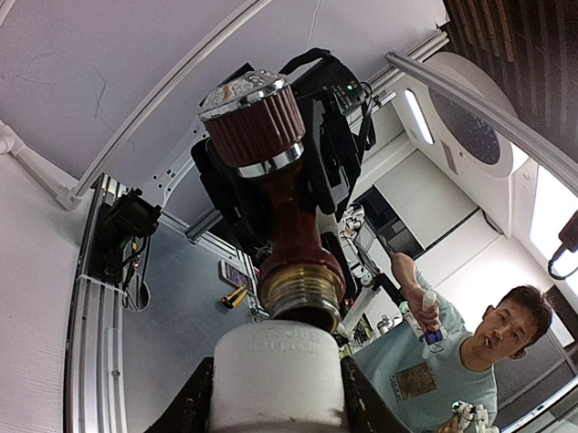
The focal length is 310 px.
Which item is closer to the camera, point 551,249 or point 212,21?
point 212,21

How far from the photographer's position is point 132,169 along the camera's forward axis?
66.4 cm

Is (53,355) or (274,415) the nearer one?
(274,415)

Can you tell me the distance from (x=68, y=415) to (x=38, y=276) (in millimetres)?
226

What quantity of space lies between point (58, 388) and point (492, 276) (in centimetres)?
482.2

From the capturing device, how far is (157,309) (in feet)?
1.889

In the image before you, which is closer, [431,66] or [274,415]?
[274,415]

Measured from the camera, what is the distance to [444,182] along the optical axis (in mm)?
4811

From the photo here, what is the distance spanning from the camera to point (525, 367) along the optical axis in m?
2.873

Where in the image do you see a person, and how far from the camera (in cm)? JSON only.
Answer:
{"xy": [454, 362], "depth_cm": 79.6}

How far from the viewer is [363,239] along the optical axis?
106.89 inches

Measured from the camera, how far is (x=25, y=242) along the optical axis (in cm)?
39.2

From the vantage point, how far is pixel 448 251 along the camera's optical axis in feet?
14.273

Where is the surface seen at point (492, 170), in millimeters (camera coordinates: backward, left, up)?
(-2780, -2152, 480)

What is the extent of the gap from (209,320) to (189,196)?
0.320 m

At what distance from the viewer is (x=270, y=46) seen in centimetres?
57.4

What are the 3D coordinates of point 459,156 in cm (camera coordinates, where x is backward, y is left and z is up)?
(-385.6, -239.5, 83.1)

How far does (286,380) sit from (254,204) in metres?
0.073
